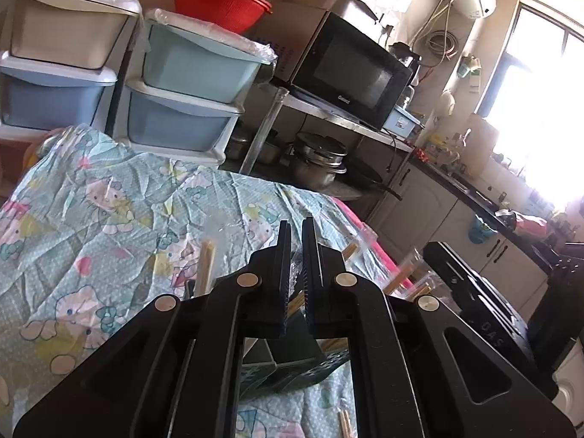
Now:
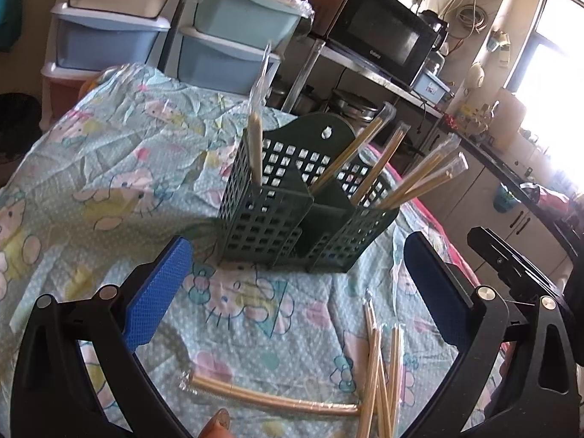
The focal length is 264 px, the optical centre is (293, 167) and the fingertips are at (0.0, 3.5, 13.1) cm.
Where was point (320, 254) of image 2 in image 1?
[289, 383]
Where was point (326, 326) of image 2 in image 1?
out of view
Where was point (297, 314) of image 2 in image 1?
out of view
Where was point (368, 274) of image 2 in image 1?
[342, 378]
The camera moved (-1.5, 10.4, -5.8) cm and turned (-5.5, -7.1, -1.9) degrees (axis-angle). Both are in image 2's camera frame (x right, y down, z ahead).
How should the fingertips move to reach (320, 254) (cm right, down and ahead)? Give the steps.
Same point in image 1: (289, 383)
Lens distortion: too large to triangulate
Depth ≈ 28.1 cm
Right of the camera ≈ 3.1 cm
Down from the camera ≈ 9.7 cm
Offset = (right, down, depth) − fingertips = (3.1, 9.7, 28.1) − (0.0, 3.5, 13.1) = (3.1, 6.2, 15.0) cm
Is that point where the fingertips would close? no
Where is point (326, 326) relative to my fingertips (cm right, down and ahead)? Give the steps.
Same point in image 1: out of view, so can't triangulate
Depth ≈ 23.4 cm
Right of the camera ≈ 3.4 cm
Down from the camera ≈ 16.3 cm
Offset = (right, down, depth) − fingertips = (3.4, 16.3, 23.4) − (0.0, 3.5, 13.1) = (3.4, 12.8, 10.3) cm
Is that point where the fingertips would close? no
